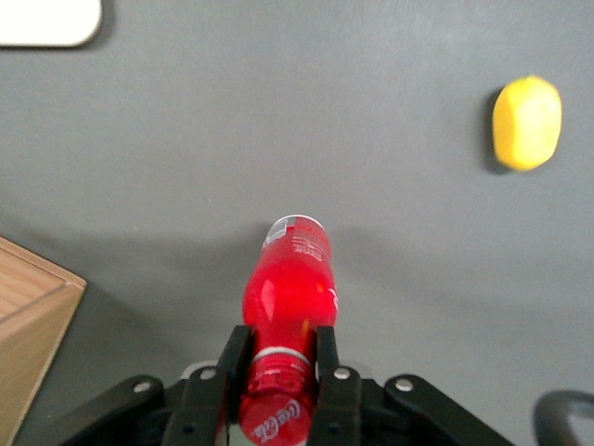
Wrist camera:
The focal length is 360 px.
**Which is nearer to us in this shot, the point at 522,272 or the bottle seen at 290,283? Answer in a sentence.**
Of the point at 522,272 and the bottle seen at 290,283, the one in front from the camera's view is the bottle seen at 290,283.

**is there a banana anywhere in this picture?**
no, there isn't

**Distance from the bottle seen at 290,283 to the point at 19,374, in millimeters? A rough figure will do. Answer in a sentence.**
A straight line from the point at 19,374 to the bottle seen at 290,283 would be 309 millimeters long.

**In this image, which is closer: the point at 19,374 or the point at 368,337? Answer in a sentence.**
Looking at the point at 19,374 and the point at 368,337, what sits nearer the lens is the point at 19,374.

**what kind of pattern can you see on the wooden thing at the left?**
light wood grain

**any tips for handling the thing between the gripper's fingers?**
grip it firmly but don't squeeze too hard, since the plastic could dent or slip.

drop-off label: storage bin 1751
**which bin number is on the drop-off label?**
bin 1751

